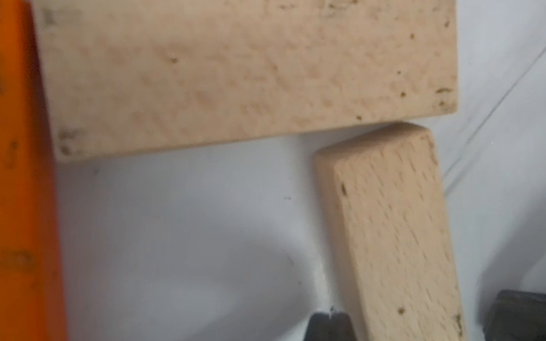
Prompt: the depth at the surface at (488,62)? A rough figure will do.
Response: That's 0.10 metres.

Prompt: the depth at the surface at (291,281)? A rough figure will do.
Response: That's 0.11 metres.

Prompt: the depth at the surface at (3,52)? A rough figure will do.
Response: That's 0.07 metres.

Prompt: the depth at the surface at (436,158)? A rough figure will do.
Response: That's 0.09 metres.

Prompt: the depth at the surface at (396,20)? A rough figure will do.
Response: That's 0.08 metres.

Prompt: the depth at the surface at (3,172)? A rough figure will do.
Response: That's 0.07 metres.

